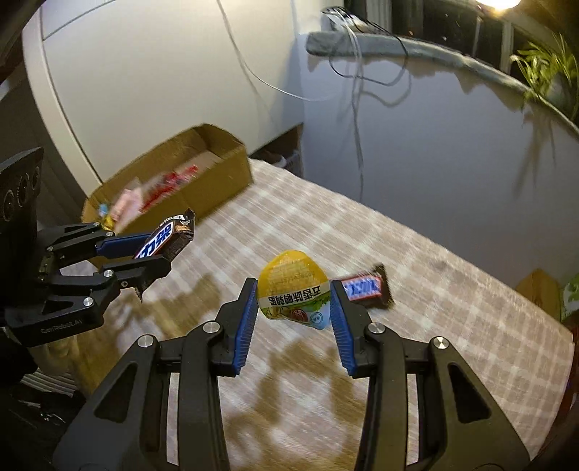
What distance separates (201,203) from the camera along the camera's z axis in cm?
26.6

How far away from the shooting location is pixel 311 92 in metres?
0.613

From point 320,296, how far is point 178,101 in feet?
1.545

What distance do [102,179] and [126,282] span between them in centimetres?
34.9

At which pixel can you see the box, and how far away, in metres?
(224, 181), 0.275 metres

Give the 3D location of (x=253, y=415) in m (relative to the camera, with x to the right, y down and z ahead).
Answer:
(-0.030, 0.153, 0.134)

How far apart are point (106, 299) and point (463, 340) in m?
0.291

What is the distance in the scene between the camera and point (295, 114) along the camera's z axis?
67.0 centimetres

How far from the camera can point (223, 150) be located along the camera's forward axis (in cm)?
34.9

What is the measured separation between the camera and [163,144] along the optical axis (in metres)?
0.330

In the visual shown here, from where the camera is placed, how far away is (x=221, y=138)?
329 millimetres

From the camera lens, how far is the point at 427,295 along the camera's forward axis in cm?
18.3

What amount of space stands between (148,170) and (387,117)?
1.904 ft

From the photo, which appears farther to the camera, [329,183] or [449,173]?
[329,183]

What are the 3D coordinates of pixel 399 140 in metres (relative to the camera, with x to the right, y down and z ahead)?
(0.302, -0.246, 0.529)

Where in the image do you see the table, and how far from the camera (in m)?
[451,325], 0.158 m

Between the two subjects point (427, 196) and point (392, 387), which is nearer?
point (392, 387)

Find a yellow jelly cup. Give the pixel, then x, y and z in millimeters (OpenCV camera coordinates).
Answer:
(292,290), at (1, 30, 108)

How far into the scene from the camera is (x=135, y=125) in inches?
12.70

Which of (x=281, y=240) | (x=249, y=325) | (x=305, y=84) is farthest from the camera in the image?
(x=305, y=84)
